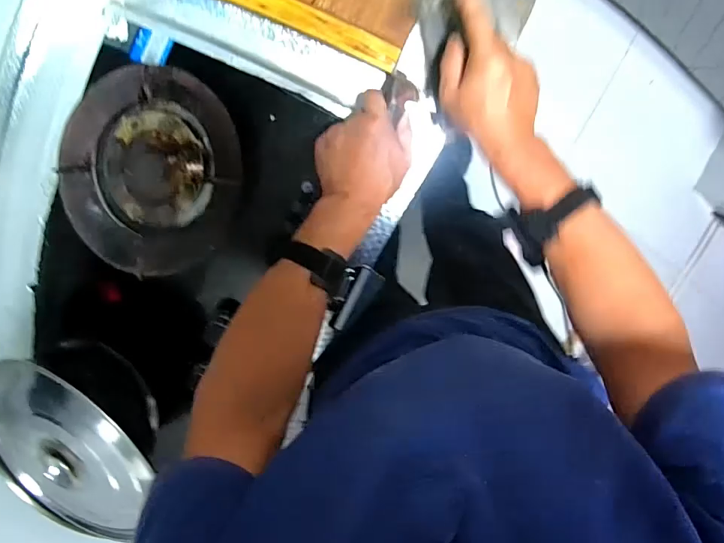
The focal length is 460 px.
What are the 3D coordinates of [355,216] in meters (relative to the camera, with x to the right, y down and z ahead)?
(-0.007, -0.052, 0.444)

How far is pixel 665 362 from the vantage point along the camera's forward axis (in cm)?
32.5

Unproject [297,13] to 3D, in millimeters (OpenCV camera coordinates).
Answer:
(-74, -272, 432)

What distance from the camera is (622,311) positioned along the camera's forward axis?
0.34 meters

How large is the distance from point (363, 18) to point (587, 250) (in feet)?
1.07

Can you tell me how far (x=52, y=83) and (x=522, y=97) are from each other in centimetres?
59.1

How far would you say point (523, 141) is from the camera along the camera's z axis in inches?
15.23

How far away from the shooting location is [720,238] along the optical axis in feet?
4.72

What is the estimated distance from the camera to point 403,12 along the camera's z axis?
43.5 cm

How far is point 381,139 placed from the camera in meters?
0.45

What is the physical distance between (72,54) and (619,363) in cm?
71.8

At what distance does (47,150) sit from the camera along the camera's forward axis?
1.689 feet

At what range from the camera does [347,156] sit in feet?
1.48

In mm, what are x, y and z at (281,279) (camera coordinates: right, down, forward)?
(-71, 8, 405)

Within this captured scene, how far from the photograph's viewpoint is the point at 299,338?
39.1cm
